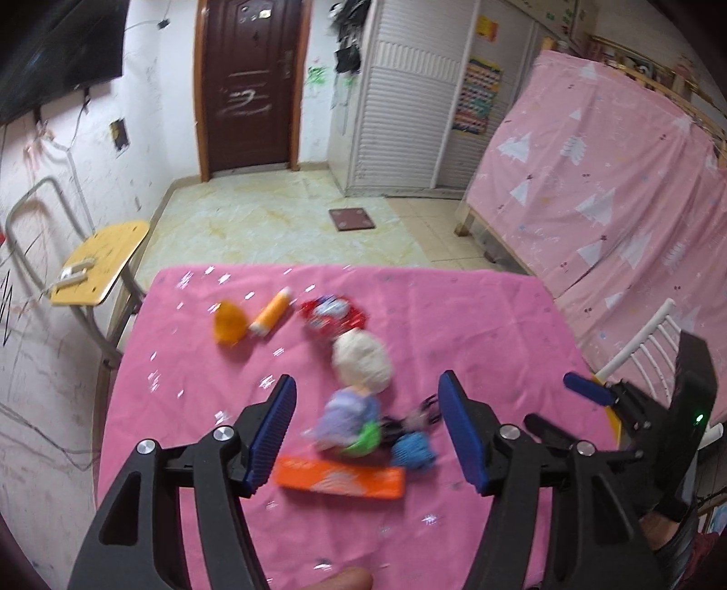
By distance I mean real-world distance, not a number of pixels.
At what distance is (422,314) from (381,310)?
0.047 meters

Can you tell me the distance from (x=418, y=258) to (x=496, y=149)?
0.855 m

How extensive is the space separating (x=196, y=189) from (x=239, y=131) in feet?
1.986

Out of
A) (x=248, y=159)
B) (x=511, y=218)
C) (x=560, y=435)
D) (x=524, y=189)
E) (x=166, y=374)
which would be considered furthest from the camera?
(x=248, y=159)

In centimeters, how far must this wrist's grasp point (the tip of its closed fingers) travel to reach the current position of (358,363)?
9.0

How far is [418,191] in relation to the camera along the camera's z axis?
2.120m

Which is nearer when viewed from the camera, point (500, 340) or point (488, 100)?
point (500, 340)

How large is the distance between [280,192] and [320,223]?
546 mm

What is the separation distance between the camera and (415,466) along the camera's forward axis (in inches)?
7.14

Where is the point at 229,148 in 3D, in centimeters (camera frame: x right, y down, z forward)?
(-116.7, -138.5, 189.3)

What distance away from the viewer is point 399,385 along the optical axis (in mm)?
252

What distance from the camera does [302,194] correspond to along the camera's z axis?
1947 millimetres

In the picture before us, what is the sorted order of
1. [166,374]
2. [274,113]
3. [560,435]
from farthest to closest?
[274,113] > [166,374] > [560,435]

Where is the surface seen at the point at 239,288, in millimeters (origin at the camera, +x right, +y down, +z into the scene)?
(-143, -24, 295)

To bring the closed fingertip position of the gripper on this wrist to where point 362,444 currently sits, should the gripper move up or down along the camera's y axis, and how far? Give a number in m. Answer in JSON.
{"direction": "down", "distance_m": 0.053}

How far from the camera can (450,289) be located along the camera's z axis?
0.348m

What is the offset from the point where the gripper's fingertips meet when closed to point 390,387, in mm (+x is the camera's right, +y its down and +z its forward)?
(24, 37, 118)

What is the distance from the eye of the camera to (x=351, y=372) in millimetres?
218

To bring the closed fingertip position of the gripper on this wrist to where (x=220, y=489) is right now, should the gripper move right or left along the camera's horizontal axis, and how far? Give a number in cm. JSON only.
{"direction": "left", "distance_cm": 3.5}

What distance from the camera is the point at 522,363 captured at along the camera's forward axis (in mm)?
288

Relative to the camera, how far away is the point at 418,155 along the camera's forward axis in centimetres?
186.7

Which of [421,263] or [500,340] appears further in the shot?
[421,263]

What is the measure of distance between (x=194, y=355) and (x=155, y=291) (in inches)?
4.71

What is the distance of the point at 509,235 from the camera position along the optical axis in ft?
4.625

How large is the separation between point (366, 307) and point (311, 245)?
1.333 metres

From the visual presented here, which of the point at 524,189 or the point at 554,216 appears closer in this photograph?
the point at 554,216

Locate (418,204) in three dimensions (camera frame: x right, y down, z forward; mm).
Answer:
(418, -840, 2081)
